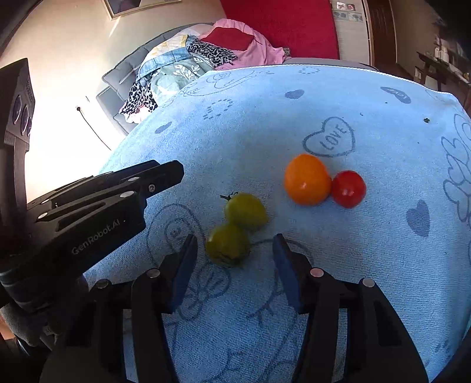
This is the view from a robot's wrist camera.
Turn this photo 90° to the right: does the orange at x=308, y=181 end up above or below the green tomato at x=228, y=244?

below

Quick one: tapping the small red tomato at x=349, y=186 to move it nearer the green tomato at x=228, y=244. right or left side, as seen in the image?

right

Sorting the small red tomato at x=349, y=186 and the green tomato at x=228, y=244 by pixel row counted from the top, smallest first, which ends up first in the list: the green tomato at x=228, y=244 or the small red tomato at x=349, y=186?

the small red tomato

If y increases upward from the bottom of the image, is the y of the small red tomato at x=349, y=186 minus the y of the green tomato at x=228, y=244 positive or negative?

positive

